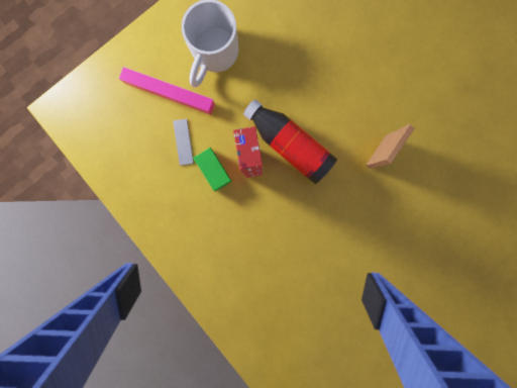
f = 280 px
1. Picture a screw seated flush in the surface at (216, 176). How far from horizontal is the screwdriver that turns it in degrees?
90°
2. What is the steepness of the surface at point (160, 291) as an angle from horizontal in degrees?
90°
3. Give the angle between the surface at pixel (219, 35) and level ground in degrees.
0°
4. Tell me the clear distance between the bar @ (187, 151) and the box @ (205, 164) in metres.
0.006 meters
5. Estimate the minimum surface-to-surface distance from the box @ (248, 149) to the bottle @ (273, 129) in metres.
0.012 meters
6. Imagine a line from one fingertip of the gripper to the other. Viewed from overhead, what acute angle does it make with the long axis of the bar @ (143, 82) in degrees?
18°
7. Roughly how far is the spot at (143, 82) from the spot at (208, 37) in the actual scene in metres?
0.129 meters
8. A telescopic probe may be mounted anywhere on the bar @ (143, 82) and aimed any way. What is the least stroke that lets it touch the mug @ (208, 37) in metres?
0.008 meters
